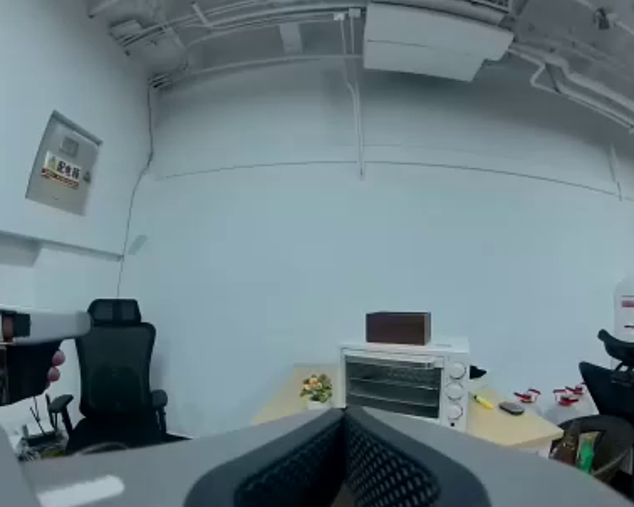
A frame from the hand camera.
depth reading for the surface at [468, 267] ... 5.1 ft
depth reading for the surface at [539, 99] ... 5.5 ft
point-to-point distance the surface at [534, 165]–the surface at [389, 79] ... 4.5 ft
